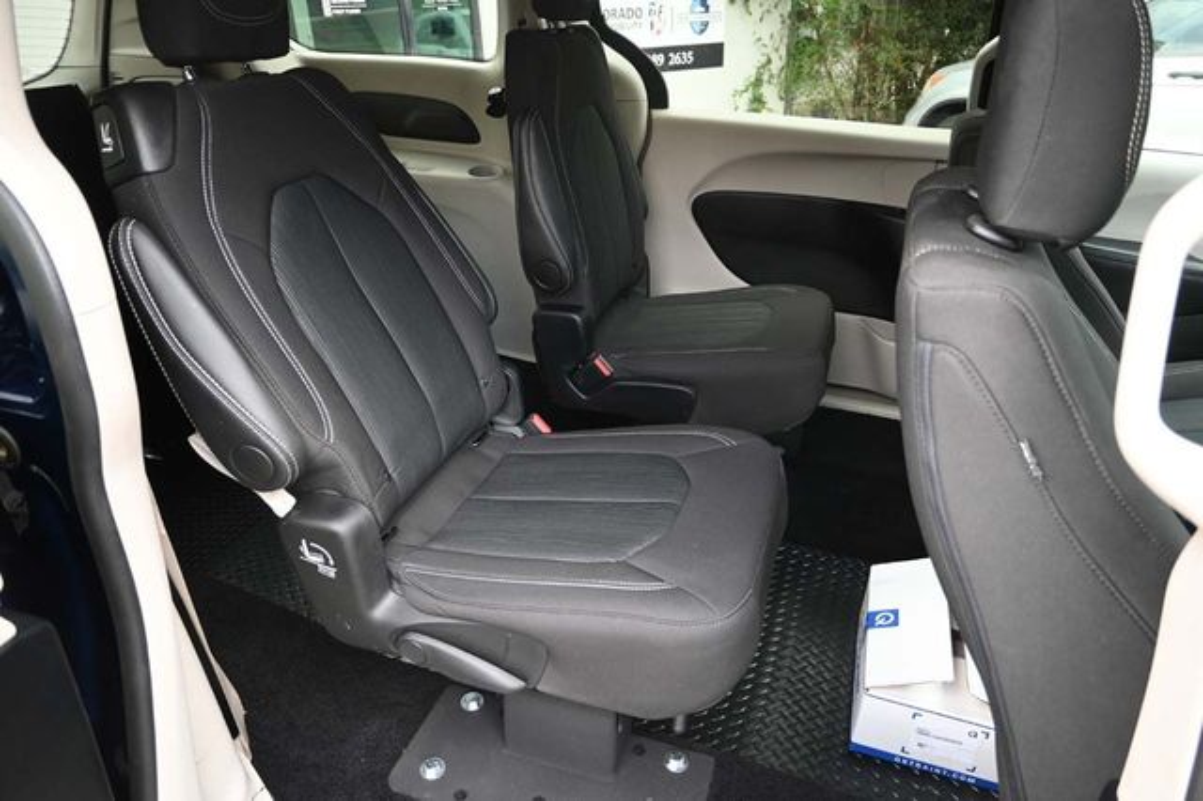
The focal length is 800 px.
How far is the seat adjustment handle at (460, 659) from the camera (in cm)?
107.3
